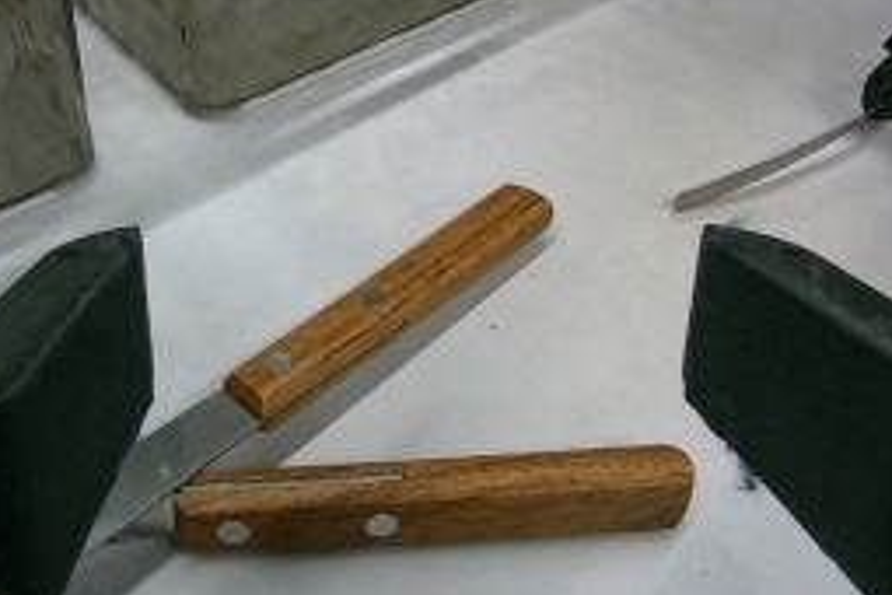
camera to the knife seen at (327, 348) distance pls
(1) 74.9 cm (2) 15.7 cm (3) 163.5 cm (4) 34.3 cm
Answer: (2) 15.7 cm
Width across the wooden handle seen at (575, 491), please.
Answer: 1.4 cm
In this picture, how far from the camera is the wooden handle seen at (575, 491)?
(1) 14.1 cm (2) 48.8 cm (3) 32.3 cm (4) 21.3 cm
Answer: (1) 14.1 cm
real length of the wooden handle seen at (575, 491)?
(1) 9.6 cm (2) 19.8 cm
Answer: (1) 9.6 cm
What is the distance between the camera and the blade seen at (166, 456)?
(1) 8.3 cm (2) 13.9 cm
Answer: (2) 13.9 cm
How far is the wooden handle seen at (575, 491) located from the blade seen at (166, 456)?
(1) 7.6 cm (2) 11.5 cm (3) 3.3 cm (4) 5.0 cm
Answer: (1) 7.6 cm
